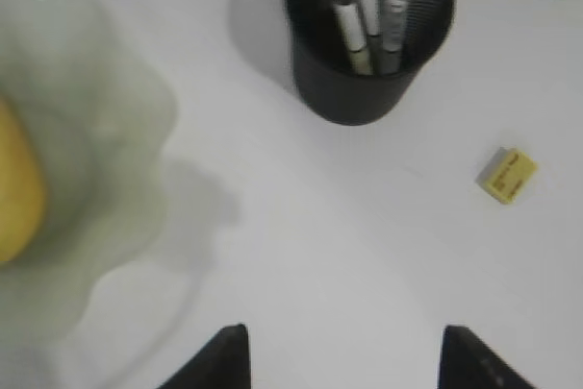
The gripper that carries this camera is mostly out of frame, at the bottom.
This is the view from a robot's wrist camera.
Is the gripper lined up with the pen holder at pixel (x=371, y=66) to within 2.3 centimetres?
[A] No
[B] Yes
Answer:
A
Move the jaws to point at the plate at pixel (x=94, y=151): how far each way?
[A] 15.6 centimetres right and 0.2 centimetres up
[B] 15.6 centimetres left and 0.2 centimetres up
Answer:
B
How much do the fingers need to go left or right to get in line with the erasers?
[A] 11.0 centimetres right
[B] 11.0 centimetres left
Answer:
A
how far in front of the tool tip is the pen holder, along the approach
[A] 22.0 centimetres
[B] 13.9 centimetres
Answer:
A
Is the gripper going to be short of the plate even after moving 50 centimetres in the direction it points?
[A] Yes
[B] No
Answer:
B
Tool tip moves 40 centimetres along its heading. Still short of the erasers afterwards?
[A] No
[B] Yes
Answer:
A
